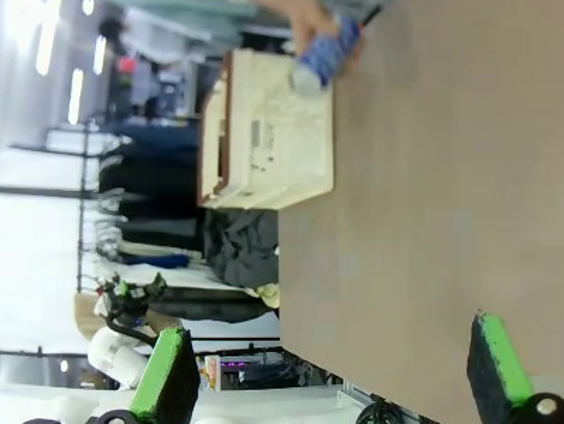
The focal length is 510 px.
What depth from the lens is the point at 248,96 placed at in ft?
2.919

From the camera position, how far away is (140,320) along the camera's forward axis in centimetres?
127.1

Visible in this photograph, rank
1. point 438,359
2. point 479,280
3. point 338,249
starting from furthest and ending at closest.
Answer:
1. point 338,249
2. point 438,359
3. point 479,280

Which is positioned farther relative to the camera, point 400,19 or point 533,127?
point 400,19

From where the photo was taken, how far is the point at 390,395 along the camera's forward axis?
709 mm

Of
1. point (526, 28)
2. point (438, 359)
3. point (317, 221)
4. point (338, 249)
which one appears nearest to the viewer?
point (526, 28)

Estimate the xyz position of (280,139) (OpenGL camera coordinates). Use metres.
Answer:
(-0.003, 0.129, -0.907)

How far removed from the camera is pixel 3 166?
2.281 meters

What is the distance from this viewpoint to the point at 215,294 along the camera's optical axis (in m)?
1.913

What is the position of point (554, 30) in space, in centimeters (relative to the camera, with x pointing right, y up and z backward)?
(25.2, 16.5, -40.8)

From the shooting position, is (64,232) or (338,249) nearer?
(338,249)

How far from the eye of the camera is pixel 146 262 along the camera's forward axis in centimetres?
196.7

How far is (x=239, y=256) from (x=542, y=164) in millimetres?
1555

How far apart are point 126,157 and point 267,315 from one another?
3.065 ft

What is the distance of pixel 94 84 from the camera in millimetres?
3510

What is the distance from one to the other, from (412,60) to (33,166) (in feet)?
7.153

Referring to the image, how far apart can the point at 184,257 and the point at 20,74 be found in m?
2.170

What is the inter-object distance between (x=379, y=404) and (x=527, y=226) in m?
0.629

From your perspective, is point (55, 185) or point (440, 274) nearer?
point (440, 274)

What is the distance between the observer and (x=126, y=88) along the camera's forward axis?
3385 mm

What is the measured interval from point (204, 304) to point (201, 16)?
3.452ft

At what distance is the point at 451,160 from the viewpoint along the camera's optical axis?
0.580 m

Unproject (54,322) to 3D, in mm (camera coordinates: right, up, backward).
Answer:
(-1035, -517, -2161)
